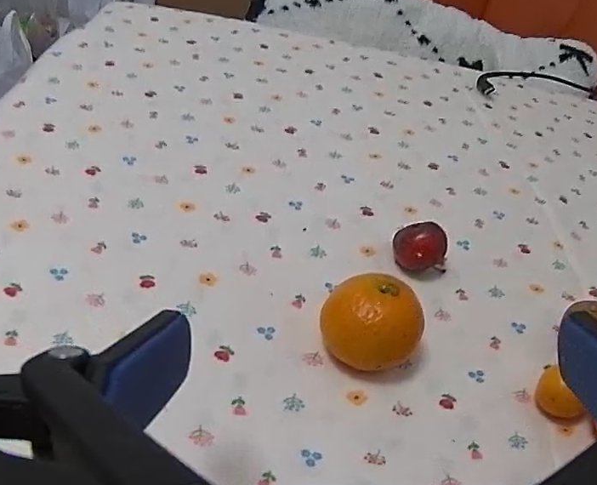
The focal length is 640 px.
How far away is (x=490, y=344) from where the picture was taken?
0.274 metres

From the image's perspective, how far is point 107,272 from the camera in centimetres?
26.1

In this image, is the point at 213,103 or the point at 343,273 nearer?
the point at 343,273

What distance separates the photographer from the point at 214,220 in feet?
0.992

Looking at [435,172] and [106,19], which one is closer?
[435,172]

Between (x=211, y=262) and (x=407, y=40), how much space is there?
59.2 cm

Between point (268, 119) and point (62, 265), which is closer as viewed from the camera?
point (62, 265)

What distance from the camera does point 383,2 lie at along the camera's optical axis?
77.7cm

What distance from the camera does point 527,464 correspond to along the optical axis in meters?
0.227

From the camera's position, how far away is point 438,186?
0.367 meters

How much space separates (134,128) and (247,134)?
0.066 meters

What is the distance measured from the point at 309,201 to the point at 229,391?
130mm

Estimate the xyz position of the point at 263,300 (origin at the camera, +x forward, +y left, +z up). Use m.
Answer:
(0.270, 0.015, -0.025)

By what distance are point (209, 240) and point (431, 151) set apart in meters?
0.174

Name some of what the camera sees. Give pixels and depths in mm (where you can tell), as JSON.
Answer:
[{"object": "small orange fruit", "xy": [554, 392]}, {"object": "small glossy red fruit", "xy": [420, 245], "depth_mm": 290}, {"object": "white knitted cushion", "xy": [427, 22], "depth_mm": 781}, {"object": "tabletop", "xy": [180, 179], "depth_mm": 320}]

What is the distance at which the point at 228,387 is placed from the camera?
23.2 centimetres

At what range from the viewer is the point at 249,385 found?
9.24 inches

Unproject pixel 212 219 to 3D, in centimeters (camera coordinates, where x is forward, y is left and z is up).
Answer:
(30.2, 4.1, 1.0)
